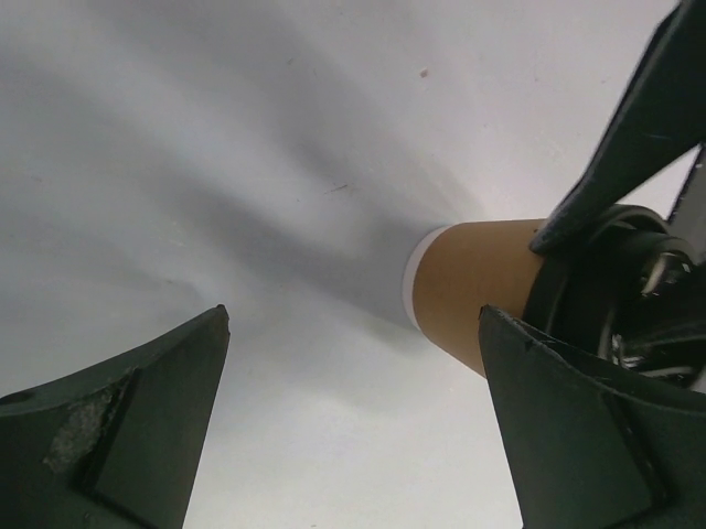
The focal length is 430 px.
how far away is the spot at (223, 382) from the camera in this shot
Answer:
About 18.2 centimetres
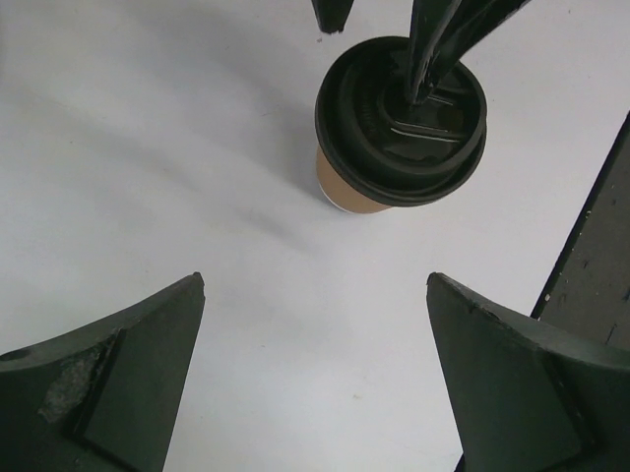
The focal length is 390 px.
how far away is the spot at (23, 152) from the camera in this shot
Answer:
About 25.8 centimetres
